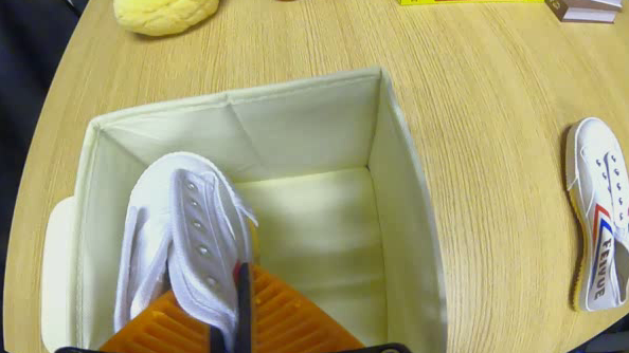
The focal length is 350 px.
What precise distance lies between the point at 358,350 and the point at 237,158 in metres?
0.212

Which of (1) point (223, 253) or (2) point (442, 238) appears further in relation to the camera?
(2) point (442, 238)

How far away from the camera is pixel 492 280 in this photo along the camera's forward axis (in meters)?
0.293

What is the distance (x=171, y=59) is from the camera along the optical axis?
16.22 inches

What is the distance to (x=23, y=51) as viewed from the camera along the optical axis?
59.2 cm

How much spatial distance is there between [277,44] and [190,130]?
251 millimetres

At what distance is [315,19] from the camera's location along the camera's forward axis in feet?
1.366

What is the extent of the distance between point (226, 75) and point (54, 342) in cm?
43.5

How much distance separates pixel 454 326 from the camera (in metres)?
0.283

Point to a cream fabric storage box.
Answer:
(403, 198)

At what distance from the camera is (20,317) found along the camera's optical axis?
0.291m

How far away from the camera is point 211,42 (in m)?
0.417

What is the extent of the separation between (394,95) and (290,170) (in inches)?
6.13

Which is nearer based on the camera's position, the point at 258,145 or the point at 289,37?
the point at 258,145

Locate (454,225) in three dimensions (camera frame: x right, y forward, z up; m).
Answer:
(0.137, 0.315, -0.057)

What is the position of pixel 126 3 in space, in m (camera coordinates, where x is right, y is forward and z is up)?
(-0.232, 0.343, 0.253)

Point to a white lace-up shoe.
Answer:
(186,235)

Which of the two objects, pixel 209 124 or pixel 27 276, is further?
pixel 27 276

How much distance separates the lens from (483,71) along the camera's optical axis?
0.369 m
